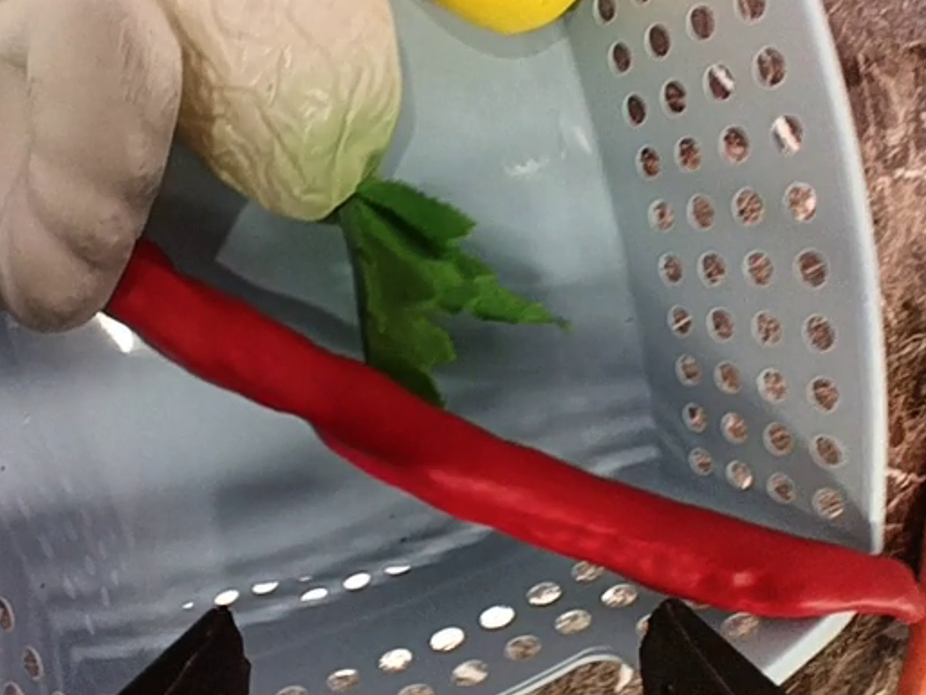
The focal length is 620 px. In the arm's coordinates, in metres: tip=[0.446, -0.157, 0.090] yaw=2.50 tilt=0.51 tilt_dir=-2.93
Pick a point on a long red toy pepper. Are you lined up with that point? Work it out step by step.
Long red toy pepper: pixel (690, 553)
Where the gripper would land: (350, 504)
Gap right in the image ≈ 0.053 m
Gap up in the image ≈ 0.004 m
Image right, in the arm's axes = (cos(yaw), sin(yaw)) = (cos(2.50), sin(2.50)) = (-0.801, 0.598)
Image up, in the arm's axes = (-sin(yaw), cos(yaw)) = (-0.598, -0.801)
Move = gap right × image right + gap up × image up = 0.053 × (-0.801, 0.598) + 0.004 × (-0.598, -0.801) = (-0.045, 0.028) m
New position = tip + move = (0.446, -0.157) + (-0.045, 0.028) = (0.401, -0.129) m
Length of the move = √((-0.045)² + 0.028²) = 0.053 m
Lined up (within 0.02 m)? 0.053 ≥ 0.02, so no
